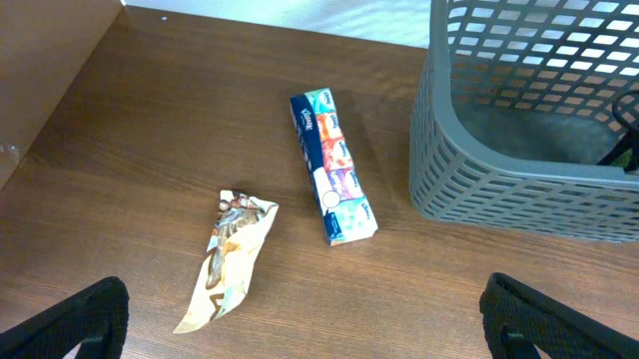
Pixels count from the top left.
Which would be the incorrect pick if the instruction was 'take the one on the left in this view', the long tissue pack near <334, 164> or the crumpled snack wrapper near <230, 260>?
the long tissue pack

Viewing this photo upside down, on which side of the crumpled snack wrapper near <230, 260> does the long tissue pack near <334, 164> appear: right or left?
left

